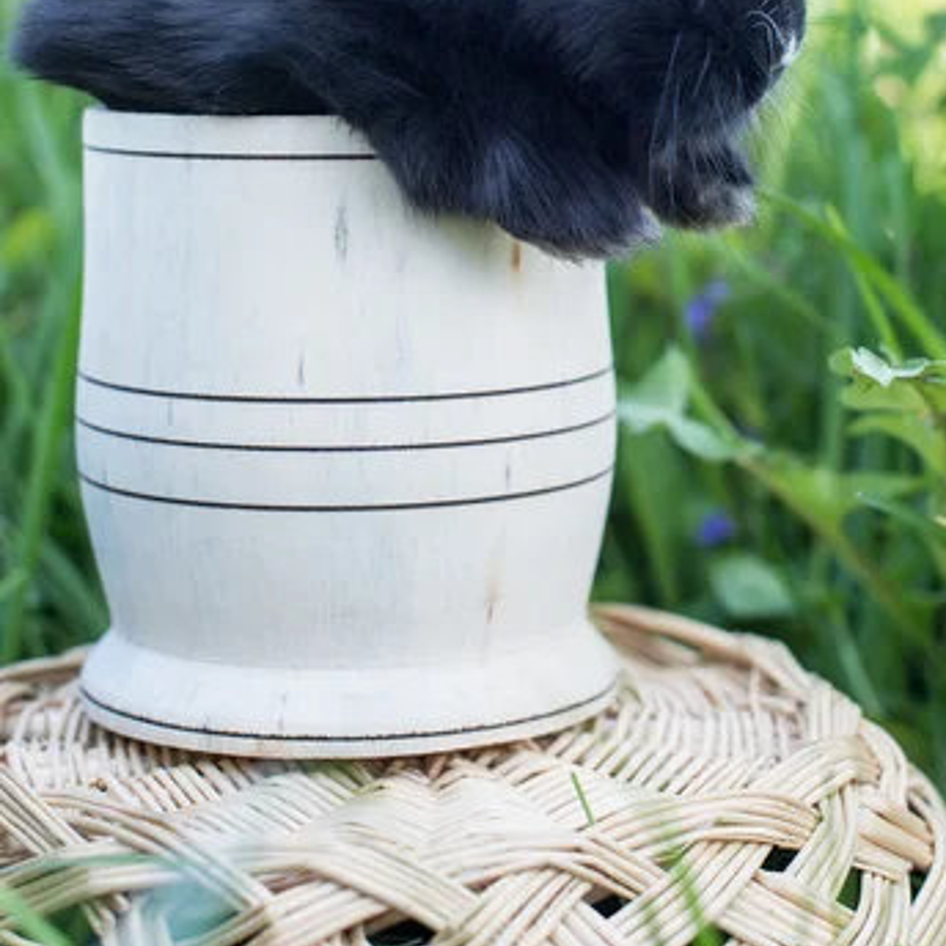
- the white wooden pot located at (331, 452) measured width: 3.6 in.
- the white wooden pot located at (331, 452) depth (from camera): 18.7 in.
